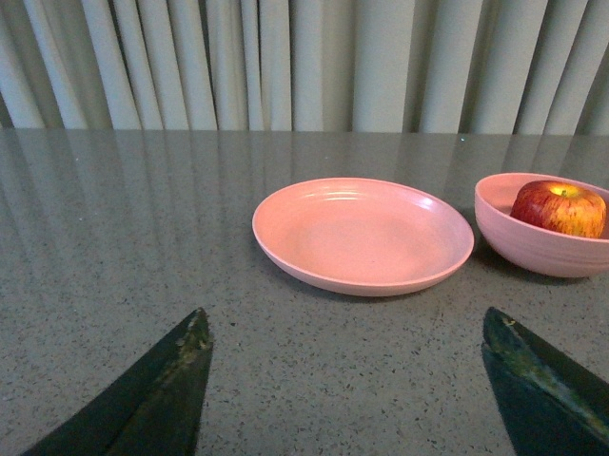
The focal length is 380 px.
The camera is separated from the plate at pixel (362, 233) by 37.2 centimeters.
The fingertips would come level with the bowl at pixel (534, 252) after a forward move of 16.6 centimeters.
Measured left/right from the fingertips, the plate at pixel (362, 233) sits 4.8 centimeters to the right.
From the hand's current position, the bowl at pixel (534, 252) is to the right.
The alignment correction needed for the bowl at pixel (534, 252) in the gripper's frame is 16.8 centimeters to the right and 8.8 centimeters down.
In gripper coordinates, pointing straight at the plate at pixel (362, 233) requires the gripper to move down.
